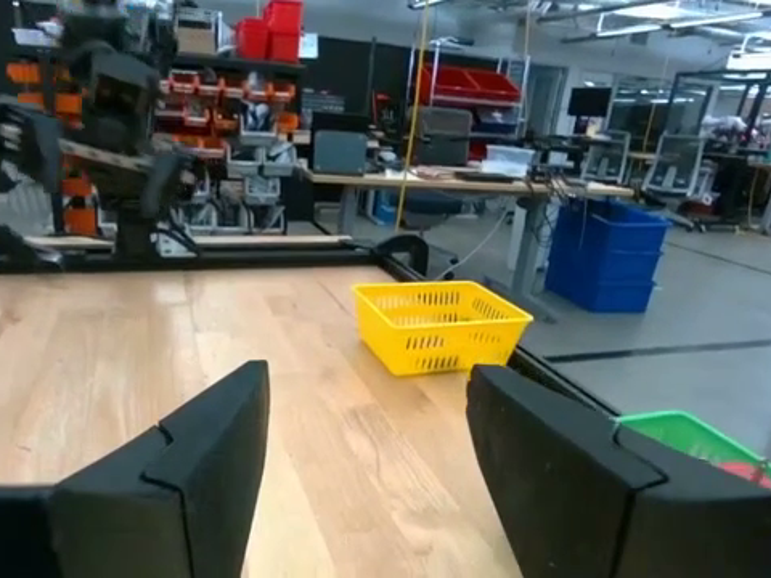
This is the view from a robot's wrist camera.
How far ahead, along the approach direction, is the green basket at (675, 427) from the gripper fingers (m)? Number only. 0.19
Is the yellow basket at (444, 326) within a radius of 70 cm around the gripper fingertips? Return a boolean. true
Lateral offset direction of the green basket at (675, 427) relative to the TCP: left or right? right
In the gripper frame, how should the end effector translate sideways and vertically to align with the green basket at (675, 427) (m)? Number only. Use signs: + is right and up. 0.23, -0.15
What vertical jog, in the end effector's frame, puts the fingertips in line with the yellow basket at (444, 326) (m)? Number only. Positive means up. -0.14
